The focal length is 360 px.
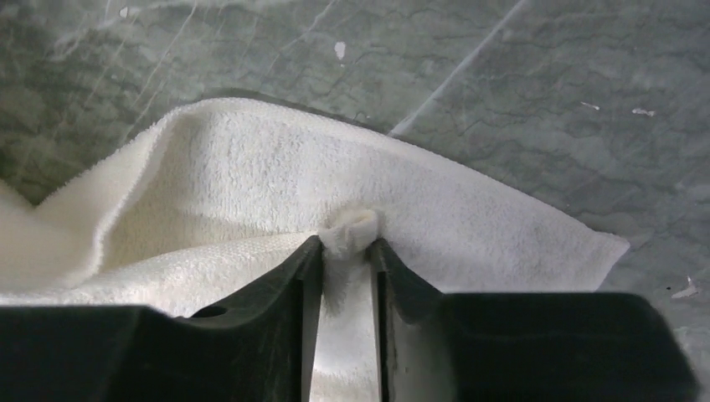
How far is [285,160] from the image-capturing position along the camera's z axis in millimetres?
139

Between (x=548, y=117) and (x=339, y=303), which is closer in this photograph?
(x=548, y=117)

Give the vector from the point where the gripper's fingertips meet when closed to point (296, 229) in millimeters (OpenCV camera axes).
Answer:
(-21, -6, 0)

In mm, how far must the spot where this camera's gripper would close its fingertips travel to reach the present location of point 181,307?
79

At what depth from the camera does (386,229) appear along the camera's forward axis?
0.477 feet

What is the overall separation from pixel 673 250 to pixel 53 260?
248 millimetres

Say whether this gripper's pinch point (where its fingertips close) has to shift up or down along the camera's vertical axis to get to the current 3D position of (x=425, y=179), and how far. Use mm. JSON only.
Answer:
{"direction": "up", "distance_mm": 26}

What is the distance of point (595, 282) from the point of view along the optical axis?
0.474 ft

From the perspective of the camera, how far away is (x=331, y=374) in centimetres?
17.6

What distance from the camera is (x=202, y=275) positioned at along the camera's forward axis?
5.97 inches

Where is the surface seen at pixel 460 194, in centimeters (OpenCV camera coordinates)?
(3.7, -0.2, 13.7)

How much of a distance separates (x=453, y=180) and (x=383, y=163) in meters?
0.027

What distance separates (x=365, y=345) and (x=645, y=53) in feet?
0.499

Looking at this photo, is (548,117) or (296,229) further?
(296,229)

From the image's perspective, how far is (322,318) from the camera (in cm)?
15.8

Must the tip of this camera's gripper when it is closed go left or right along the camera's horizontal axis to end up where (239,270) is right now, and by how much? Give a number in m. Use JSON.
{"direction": "left", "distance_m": 0.045}

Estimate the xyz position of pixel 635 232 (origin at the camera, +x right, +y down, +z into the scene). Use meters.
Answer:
(0.104, 0.013, 0.137)

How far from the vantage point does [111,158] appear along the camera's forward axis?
0.151 meters

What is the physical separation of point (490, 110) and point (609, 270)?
81 mm

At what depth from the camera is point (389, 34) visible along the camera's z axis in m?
0.120

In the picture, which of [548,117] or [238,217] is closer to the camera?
[548,117]

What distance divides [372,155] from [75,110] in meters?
0.123

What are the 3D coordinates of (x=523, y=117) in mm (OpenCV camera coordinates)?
(56, -28, 126)

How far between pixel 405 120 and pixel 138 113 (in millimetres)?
106

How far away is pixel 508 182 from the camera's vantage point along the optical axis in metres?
0.135
